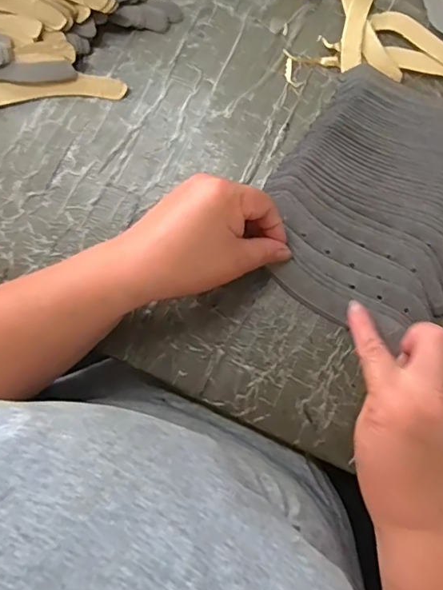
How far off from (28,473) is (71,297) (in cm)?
11.2

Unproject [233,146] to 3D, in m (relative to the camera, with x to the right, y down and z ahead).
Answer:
(0.011, -0.124, 0.408)

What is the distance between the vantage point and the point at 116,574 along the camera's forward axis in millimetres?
235

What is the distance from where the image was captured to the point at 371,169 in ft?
1.192

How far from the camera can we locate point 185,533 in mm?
256

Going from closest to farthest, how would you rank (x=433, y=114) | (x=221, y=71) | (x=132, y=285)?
(x=132, y=285)
(x=433, y=114)
(x=221, y=71)

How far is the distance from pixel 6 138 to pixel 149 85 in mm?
125

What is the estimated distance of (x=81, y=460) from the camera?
0.864ft

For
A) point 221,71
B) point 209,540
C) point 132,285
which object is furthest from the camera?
point 221,71

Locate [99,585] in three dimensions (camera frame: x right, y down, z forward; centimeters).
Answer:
(-4.6, 11.2, 23.0)

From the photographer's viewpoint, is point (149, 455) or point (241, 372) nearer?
point (149, 455)

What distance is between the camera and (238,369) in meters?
0.393

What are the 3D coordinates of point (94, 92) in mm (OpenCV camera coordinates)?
(-106, -172, 421)

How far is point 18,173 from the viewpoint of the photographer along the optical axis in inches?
16.84

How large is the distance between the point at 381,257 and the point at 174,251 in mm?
155

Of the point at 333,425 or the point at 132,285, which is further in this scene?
the point at 333,425

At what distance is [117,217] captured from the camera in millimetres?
415

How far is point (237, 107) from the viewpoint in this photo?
16.12 inches

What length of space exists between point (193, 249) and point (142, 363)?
0.117 m

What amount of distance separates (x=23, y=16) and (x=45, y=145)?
0.109 metres

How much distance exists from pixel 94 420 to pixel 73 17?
32.1cm

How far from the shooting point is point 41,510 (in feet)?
0.791

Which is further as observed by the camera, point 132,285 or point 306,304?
point 306,304
